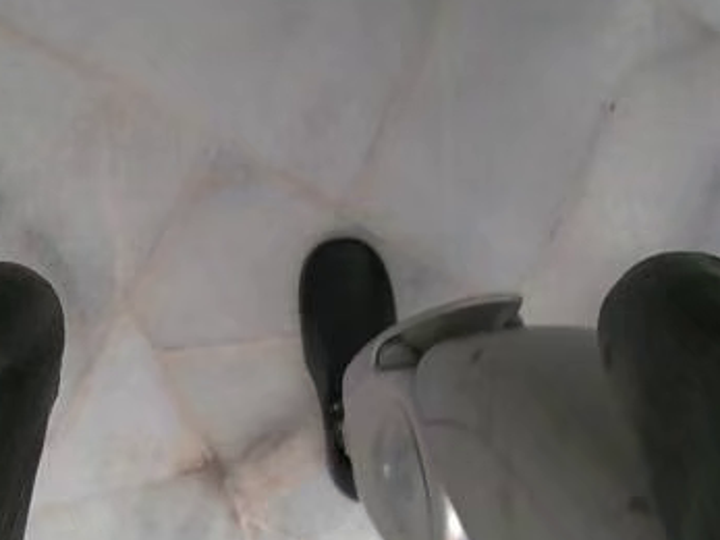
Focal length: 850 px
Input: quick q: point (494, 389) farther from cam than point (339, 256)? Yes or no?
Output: No
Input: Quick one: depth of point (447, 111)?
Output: Approximately 23.7 inches
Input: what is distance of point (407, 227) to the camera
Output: Approximately 23.9 inches
